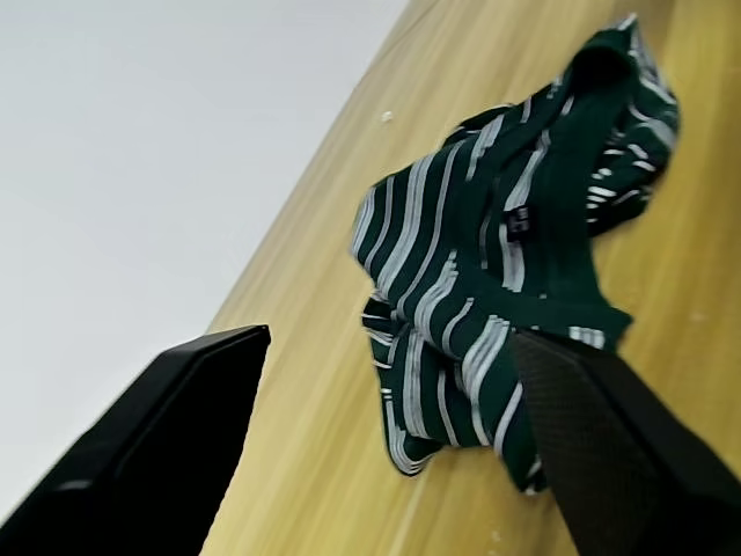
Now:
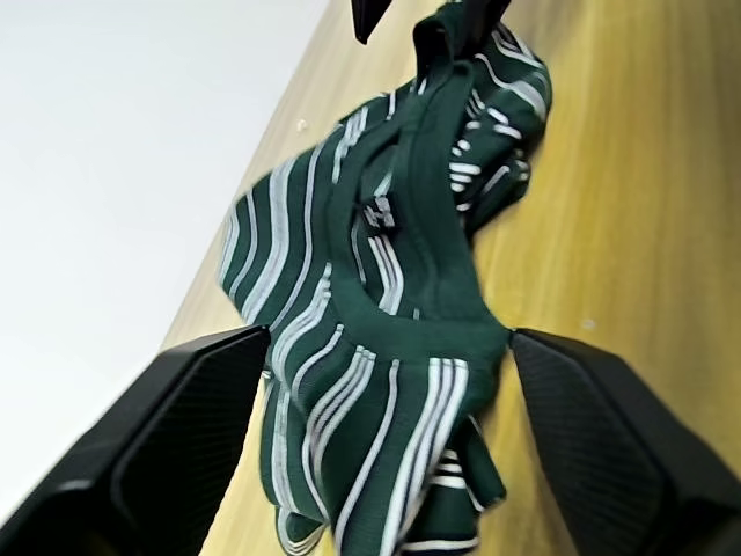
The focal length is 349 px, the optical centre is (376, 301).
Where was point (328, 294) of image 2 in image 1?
[455, 273]
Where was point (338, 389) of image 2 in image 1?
[481, 344]
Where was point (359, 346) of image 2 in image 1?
[492, 315]
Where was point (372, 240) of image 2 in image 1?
[504, 231]
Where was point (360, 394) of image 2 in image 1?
[499, 349]
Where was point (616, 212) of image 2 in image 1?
[728, 234]
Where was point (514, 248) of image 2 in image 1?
[631, 253]
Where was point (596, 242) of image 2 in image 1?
[709, 256]
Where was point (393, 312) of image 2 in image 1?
[520, 291]
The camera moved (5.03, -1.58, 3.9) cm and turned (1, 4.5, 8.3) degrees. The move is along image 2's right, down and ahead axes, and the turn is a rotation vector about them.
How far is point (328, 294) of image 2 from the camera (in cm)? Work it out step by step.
Match in image 1: (455, 273)
Lens distortion: small
Corrected for the turn = (455, 273) rotated by (-1, -4.5, -8.3) degrees = (422, 270)
Parallax in x = 422 - 328 = 94 px
Pixels from centre = 422 - 376 = 46 px
Depth = (focal length × move right - pixels from centre × move ahead) / parallax = (349 × 5.03 - 46 × 3.9) / 94 = (1755.47 - 179.4) / 94 = 1576.07 / 94 = 16.8 cm
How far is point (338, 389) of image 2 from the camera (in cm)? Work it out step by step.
Match in image 1: (481, 344)
Lens distortion: small
Corrected for the turn = (481, 344) rotated by (-1, -4.5, -8.3) degrees = (457, 336)
Parallax in x = 457 - 338 = 119 px
Pixels from centre = 457 - 376 = 81 px
Depth = (focal length × move right - pixels from centre × move ahead) / parallax = (349 × 5.03 - 81 × 3.9) / 119 = (1755.47 - 315.9) / 119 = 1439.57 / 119 = 12.1 cm
